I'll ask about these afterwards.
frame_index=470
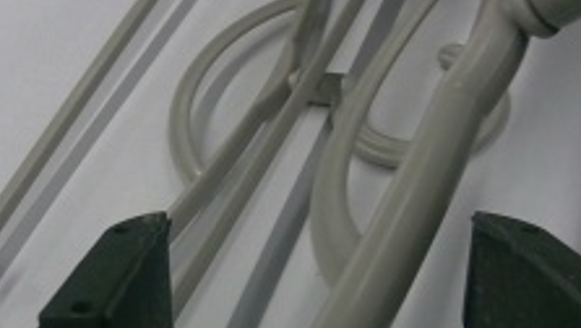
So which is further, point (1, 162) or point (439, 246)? The more distant is point (1, 162).
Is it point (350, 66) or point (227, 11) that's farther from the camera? I'd go with point (227, 11).
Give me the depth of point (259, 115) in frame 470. It's about 22.7 centimetres away.
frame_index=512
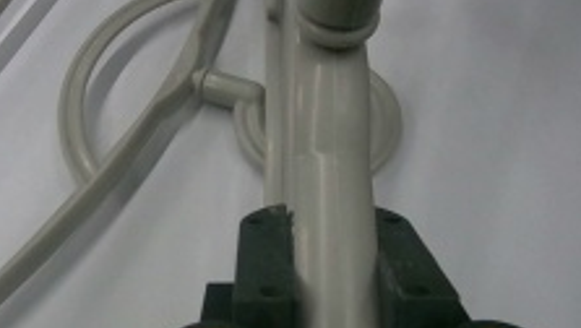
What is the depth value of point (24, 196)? 21.2 centimetres, roughly.
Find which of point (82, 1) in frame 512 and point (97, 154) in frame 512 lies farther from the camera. Point (82, 1) in frame 512, it's more distant.
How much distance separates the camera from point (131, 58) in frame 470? About 30.5 centimetres from the camera.
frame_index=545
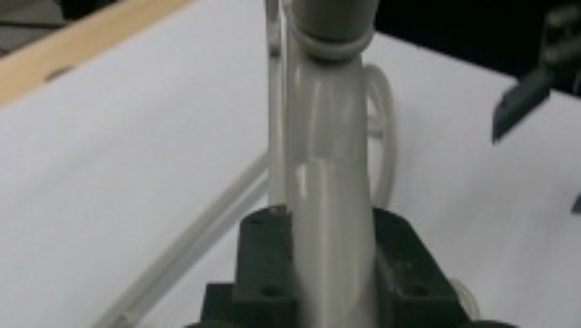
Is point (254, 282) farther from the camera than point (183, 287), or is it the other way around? Point (183, 287) is further.
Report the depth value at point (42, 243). The camera is 36.9 centimetres from point (42, 243).
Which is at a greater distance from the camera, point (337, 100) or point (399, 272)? That's point (337, 100).
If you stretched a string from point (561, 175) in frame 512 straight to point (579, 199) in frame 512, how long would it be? approx 1.1 centimetres
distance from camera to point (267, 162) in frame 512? 20.6 centimetres or so.
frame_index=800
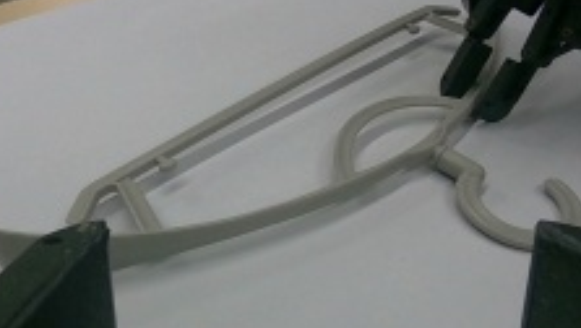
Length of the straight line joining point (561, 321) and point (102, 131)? Best guess: 29.4 centimetres.
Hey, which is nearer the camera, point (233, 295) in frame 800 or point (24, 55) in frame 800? That's point (233, 295) in frame 800.
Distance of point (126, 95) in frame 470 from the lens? Somewhere near 28.5 centimetres.
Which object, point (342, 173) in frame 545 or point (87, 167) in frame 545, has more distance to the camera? Farther: point (87, 167) in frame 545
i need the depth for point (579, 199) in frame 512 About 20.5 centimetres.
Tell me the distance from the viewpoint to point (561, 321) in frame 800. About 9.0 centimetres from the camera.
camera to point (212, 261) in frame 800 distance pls I'd estimate 25.6 centimetres.
